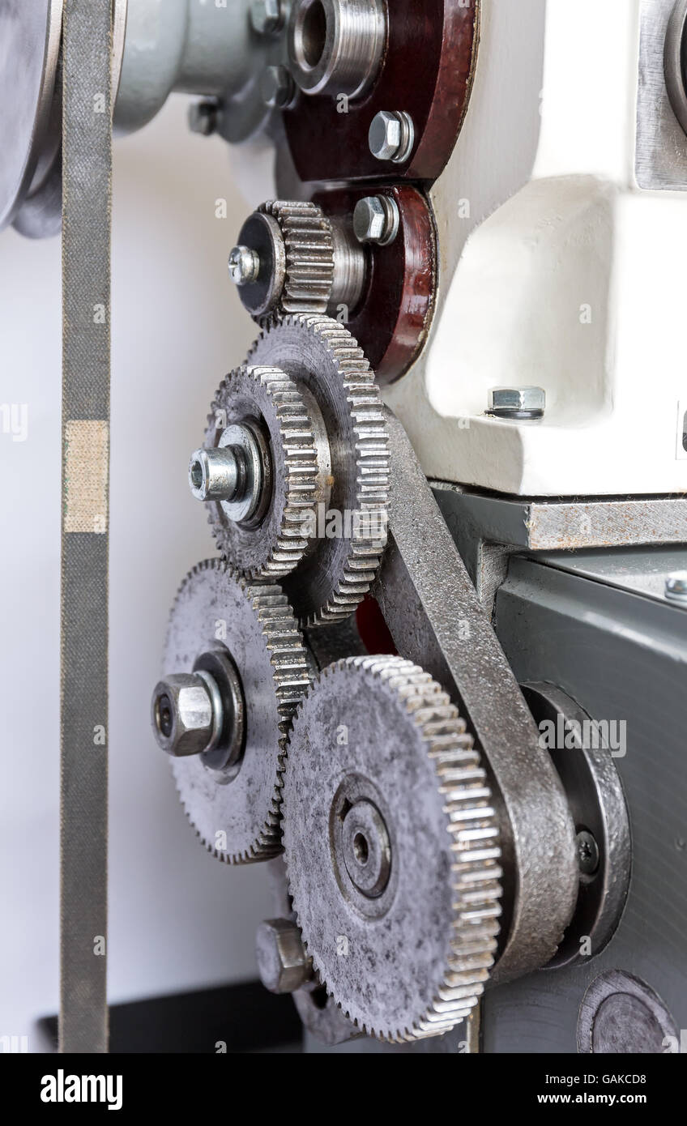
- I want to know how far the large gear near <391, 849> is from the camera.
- 32.9 cm.
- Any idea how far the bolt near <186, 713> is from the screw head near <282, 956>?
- 6.0 cm.
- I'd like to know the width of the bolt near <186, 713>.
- 1.7 cm.
